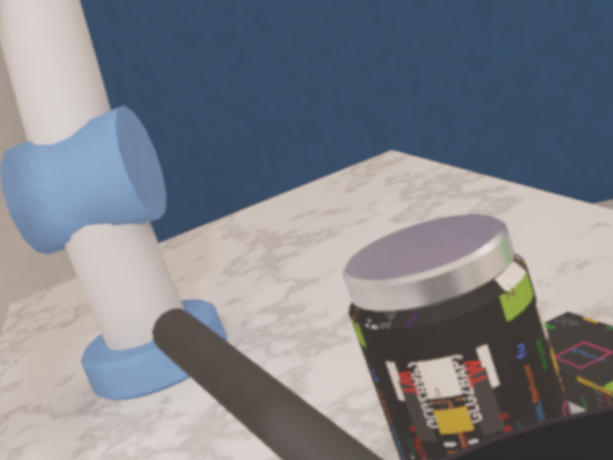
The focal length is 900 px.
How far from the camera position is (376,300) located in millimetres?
383

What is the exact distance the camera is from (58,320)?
1.027 m

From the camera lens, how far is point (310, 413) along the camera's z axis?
0.315m

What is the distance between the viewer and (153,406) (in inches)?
27.28

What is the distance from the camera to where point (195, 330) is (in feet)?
1.263

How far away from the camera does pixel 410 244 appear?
412mm

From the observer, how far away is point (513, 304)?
0.381 m

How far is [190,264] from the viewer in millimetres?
1066

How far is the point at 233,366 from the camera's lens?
13.88 inches
